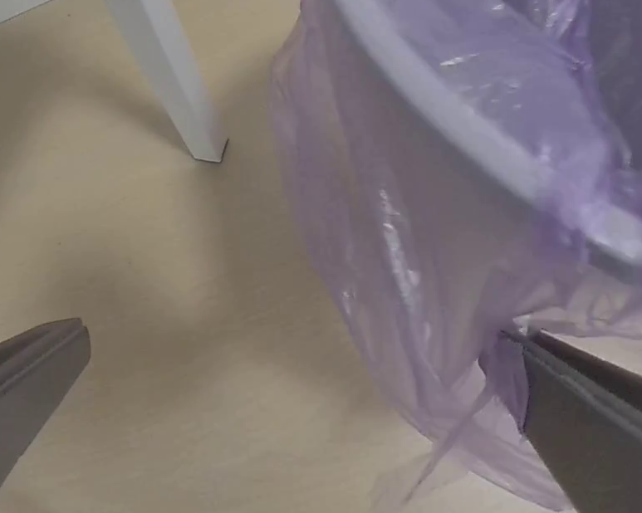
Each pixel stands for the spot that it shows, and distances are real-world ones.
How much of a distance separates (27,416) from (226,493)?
0.244 meters

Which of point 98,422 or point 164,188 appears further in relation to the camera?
point 164,188

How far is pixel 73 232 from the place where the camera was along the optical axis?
0.330 m

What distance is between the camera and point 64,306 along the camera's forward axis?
12.40 inches

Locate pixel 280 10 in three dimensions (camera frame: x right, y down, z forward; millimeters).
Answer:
(-40, -252, 394)

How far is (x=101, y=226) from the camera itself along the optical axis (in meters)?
0.332

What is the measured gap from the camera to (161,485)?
283 millimetres

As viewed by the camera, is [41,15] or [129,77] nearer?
[129,77]

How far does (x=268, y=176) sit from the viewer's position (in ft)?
1.123

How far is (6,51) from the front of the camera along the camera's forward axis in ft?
1.288

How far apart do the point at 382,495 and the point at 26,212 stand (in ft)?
1.175

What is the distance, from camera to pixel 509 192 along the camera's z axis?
79 millimetres

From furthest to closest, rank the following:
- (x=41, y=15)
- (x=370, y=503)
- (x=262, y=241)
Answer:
(x=41, y=15), (x=262, y=241), (x=370, y=503)

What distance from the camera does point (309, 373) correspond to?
0.303 metres

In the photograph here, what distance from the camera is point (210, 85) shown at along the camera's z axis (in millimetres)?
371

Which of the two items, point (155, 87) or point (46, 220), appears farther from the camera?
point (46, 220)

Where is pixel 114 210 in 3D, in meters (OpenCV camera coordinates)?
(-0.171, -0.032, 0.336)

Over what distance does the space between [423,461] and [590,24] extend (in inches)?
11.21

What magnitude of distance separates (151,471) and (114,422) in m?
0.043

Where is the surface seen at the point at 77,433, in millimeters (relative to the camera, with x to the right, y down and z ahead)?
(-170, 139, 290)

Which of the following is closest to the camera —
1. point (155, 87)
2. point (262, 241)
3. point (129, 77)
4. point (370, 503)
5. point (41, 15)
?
point (155, 87)

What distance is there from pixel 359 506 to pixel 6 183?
1.296 ft

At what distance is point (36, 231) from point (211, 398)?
0.205 metres
